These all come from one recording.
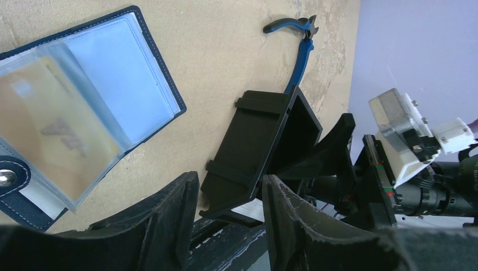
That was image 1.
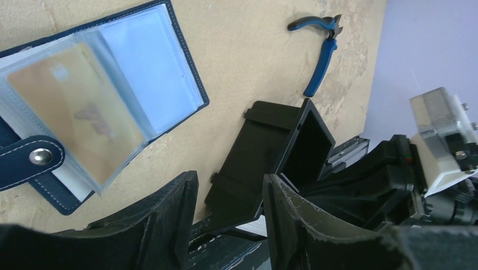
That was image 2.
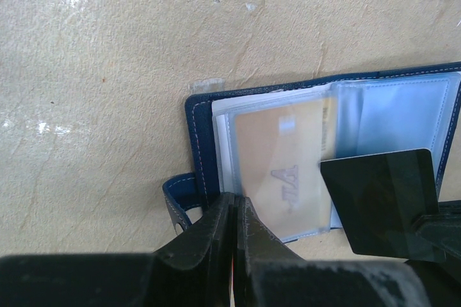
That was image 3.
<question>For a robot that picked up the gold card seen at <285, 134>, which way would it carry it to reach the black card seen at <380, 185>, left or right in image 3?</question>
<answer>Right</answer>
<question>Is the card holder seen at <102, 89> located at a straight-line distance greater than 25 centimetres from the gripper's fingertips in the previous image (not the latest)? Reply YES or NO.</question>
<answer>NO</answer>
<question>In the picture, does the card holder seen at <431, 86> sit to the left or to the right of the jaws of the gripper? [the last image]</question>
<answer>Right</answer>
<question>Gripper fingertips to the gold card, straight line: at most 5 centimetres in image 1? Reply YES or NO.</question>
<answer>NO</answer>
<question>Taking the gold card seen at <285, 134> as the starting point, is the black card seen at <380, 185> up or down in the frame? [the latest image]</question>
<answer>Down</answer>
